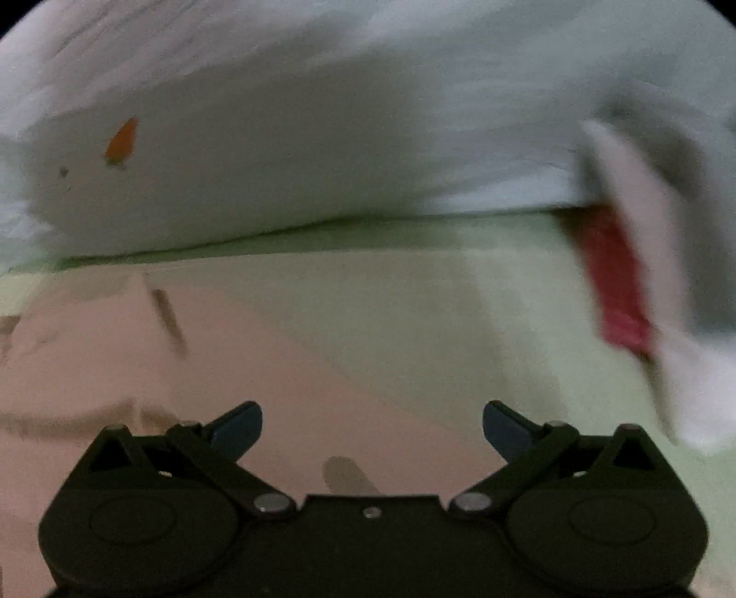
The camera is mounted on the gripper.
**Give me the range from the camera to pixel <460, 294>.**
26.1 cm

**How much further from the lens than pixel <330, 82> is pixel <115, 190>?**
5.3 cm

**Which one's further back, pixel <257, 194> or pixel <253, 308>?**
pixel <257, 194>

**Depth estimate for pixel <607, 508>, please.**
4.5 cm

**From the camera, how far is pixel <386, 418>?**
18.6 cm

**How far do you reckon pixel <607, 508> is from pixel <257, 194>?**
33.9 cm

